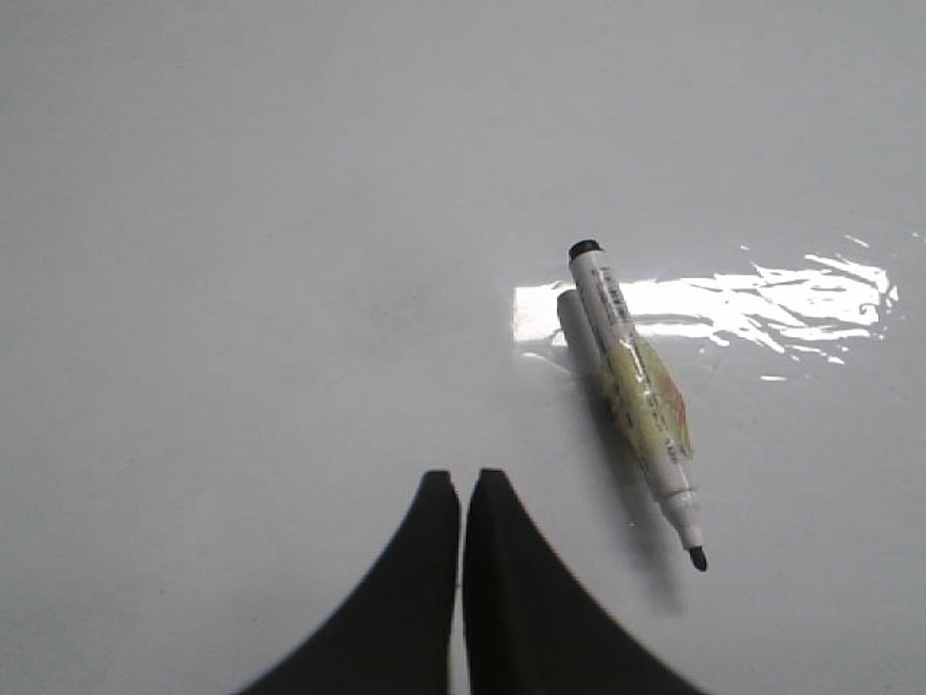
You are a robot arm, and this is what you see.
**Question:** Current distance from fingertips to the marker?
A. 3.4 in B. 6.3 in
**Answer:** B.

